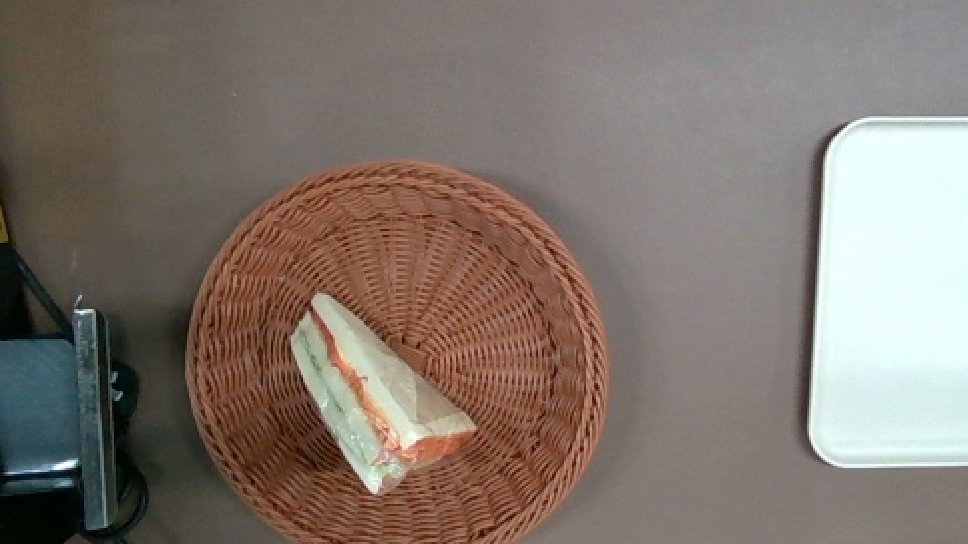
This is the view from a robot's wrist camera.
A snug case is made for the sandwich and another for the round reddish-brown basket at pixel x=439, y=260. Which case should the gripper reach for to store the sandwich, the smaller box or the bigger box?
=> the smaller box
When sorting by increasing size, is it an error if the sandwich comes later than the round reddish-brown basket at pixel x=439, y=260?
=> yes
